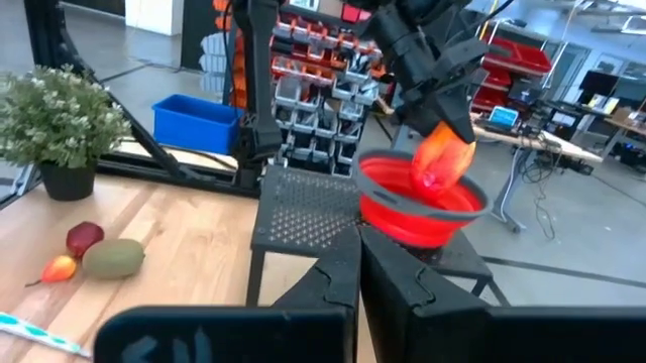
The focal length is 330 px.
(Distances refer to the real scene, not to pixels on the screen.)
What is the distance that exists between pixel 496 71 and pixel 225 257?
551.9cm

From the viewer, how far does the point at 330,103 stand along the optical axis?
2.519 m

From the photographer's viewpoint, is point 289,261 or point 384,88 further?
point 384,88

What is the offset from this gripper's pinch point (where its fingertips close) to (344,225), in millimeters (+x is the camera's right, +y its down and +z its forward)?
(16, 40, 346)

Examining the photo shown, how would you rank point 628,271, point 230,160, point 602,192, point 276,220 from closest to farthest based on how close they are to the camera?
point 276,220 → point 230,160 → point 628,271 → point 602,192

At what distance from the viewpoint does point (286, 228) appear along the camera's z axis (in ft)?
1.369

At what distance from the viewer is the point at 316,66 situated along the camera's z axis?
94.15 inches

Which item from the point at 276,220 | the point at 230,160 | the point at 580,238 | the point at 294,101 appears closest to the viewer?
the point at 276,220

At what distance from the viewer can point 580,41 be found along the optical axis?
16.043ft

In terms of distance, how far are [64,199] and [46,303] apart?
0.233 metres

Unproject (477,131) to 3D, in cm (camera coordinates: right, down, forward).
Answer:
(111.6, -37.7, 237.0)

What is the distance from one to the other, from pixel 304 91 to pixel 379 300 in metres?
2.488

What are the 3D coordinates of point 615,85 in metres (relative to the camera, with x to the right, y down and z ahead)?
(4.207, -1.422, 4.670)

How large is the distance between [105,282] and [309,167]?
2.175 metres

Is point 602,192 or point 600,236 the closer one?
point 600,236

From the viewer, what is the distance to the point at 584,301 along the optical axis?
218.0 cm

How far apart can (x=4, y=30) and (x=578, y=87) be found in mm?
7571

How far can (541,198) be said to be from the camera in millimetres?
3789

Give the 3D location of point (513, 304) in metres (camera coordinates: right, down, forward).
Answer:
(1.164, 0.750, 1.998)

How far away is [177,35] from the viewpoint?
4.850 meters

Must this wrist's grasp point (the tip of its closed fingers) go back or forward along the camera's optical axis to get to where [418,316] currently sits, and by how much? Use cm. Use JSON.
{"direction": "back", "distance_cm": 5.5}

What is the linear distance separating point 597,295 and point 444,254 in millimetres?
2647

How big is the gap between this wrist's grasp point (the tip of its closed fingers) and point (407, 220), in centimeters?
30.3

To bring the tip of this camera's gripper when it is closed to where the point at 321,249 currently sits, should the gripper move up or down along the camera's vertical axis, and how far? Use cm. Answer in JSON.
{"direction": "down", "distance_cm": 6.3}

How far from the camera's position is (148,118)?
9.657 ft

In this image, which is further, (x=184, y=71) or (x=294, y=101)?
(x=184, y=71)

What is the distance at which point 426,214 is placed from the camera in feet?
1.215
